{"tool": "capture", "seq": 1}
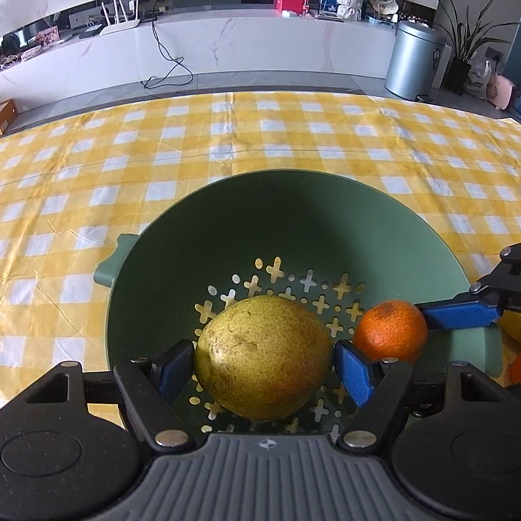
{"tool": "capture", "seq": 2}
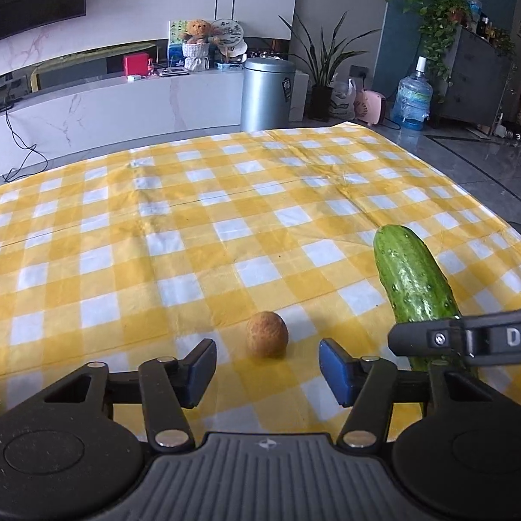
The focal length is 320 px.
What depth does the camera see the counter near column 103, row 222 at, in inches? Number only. 11.0
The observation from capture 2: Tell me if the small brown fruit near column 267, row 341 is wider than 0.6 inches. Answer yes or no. yes
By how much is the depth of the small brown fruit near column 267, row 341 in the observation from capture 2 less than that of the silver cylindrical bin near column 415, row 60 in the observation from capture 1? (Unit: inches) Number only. 39.0
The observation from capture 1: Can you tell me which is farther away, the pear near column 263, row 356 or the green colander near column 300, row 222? green colander
